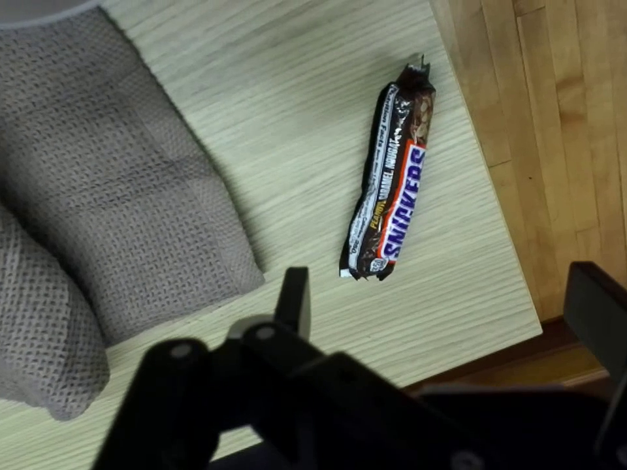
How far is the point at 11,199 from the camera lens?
0.287m

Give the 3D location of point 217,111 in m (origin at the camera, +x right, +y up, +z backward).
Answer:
(-0.055, 0.071, -0.280)

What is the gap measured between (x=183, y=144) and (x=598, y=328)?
23.0 cm

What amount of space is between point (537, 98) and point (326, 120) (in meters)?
0.807

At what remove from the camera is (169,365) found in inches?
4.16

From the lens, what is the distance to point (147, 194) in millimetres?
290

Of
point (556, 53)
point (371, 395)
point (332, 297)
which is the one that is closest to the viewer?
point (371, 395)

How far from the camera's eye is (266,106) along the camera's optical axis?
27.7 cm

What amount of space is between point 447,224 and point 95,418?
1.020 feet

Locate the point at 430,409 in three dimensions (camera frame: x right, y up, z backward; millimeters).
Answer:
(20, -30, -80)

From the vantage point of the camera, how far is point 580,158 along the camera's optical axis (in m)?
0.976

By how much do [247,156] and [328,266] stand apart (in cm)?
9.1

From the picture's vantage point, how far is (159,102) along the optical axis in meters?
0.273

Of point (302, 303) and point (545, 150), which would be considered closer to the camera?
point (302, 303)

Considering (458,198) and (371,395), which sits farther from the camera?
(458,198)

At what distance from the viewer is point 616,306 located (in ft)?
0.411

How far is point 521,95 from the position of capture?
0.927 metres

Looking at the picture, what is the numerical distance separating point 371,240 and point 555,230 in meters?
0.937

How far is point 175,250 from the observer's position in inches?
11.88

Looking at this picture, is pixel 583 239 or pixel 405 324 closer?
pixel 405 324

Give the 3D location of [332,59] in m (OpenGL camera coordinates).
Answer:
(0.011, 0.097, -0.264)

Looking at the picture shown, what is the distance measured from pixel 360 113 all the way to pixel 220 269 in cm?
12.8

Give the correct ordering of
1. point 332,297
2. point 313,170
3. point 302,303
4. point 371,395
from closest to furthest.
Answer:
1. point 371,395
2. point 302,303
3. point 313,170
4. point 332,297
